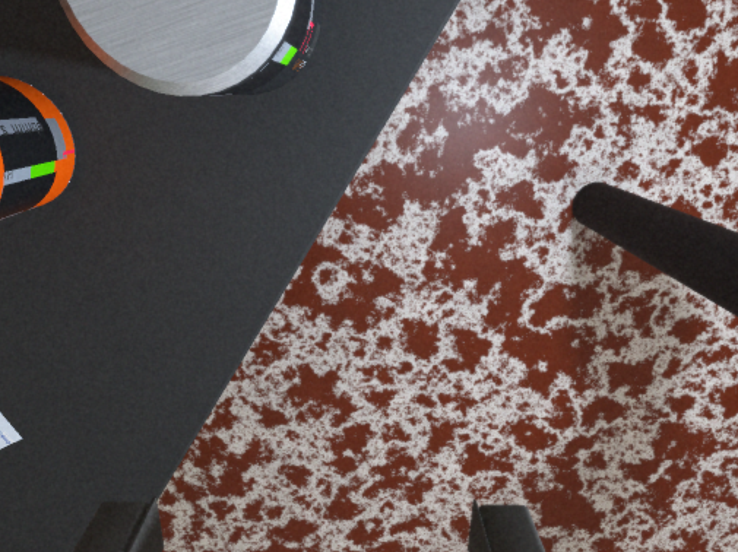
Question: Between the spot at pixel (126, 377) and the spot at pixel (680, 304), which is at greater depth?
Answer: the spot at pixel (680, 304)

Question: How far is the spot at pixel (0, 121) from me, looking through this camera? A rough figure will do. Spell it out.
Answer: two hundred nineteen millimetres

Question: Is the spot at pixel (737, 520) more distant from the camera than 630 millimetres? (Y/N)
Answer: Y

